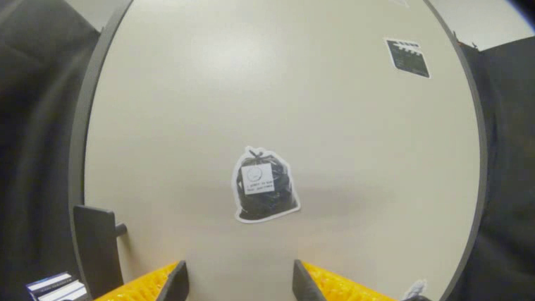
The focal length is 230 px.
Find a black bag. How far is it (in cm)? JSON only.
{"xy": [261, 204], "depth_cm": 13.2}
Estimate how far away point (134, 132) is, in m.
0.139
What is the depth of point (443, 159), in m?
0.124
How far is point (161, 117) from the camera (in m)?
0.138
